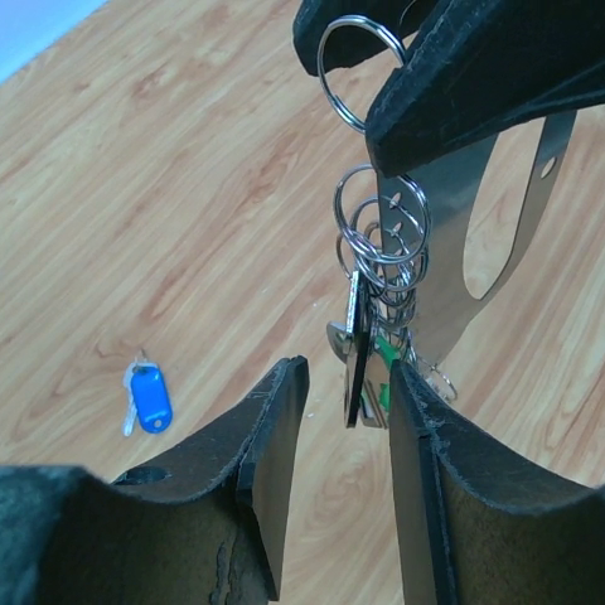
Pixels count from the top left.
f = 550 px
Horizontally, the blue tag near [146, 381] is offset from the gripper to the left.
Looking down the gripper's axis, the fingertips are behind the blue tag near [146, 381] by 12 cm.
